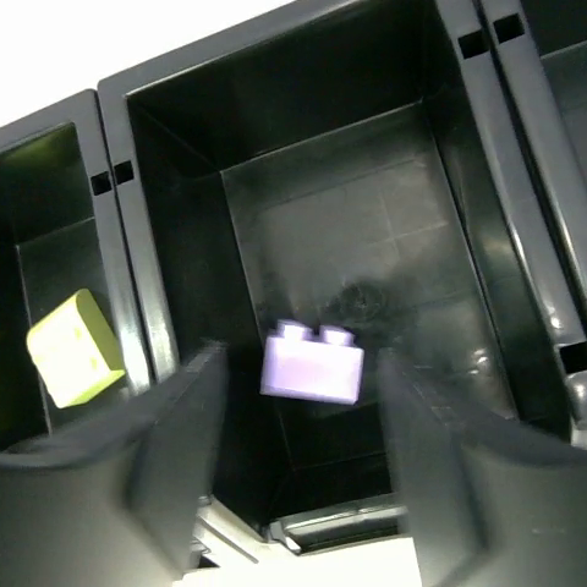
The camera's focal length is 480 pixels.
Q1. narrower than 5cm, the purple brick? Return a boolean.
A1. True

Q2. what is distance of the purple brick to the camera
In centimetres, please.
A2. Approximately 17.7cm

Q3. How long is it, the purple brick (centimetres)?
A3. Approximately 3.6cm

